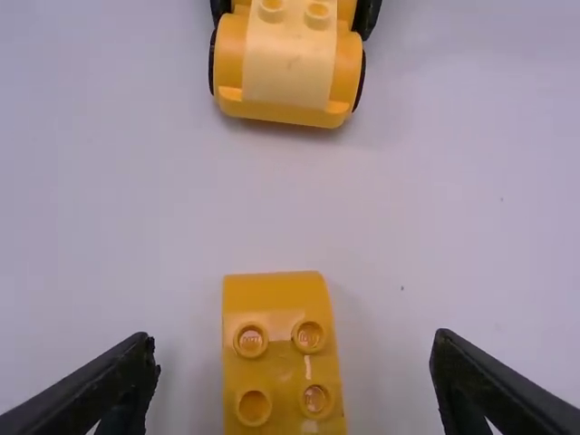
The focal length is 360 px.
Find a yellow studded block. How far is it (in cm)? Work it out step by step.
Pixel: (283, 389)
Endpoints: (222, 356), (336, 352)
Apparent size = sqrt((336 - 222)^2 + (356 - 352)^2) = 114 px
True size ≈ 3.1 cm
Depth = focal length * true size / apparent size = 360 * 3.1 / 114 = 9.8 cm
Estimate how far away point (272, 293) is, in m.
0.105
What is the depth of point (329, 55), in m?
0.124
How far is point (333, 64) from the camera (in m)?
0.126
